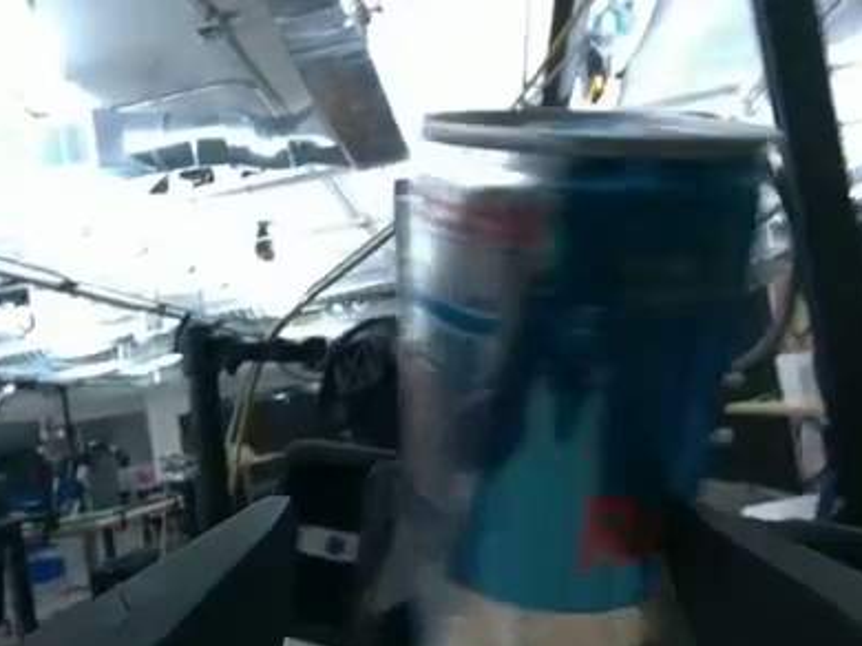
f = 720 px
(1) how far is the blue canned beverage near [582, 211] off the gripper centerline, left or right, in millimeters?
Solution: right 9
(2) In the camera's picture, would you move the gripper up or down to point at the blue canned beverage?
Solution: up
